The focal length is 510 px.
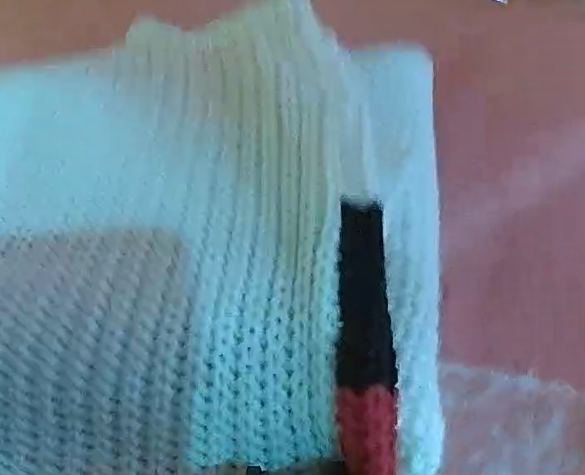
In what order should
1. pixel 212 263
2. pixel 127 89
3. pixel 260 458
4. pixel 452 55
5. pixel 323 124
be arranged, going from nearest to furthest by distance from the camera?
pixel 260 458 < pixel 212 263 < pixel 323 124 < pixel 127 89 < pixel 452 55

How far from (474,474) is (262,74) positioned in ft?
0.48

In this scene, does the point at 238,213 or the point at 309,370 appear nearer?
the point at 309,370

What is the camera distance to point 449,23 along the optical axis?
28.5cm

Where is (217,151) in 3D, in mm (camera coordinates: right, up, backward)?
(-23, 27, -154)

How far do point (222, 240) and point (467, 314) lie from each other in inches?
3.31

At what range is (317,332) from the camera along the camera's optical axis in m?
0.11

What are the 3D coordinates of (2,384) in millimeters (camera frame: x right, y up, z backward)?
(-73, -33, -110)

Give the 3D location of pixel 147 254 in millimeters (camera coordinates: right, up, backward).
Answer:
(-37, -4, -130)

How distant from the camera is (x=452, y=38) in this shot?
0.27m

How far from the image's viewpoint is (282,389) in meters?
0.11

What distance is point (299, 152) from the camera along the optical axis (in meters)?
0.15

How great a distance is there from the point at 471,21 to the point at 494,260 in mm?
192

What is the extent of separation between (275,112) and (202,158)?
28 mm

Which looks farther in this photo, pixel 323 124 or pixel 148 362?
pixel 323 124

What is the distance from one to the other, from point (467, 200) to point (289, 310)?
10.6cm

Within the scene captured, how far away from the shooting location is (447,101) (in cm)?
22.8

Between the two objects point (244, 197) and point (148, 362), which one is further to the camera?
point (244, 197)

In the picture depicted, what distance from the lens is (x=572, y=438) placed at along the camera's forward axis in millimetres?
131

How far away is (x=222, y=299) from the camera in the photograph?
0.12 meters

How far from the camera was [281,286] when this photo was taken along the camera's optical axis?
4.67 inches

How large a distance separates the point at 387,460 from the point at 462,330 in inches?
2.86

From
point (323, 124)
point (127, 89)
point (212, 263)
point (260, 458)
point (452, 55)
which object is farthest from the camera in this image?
point (452, 55)
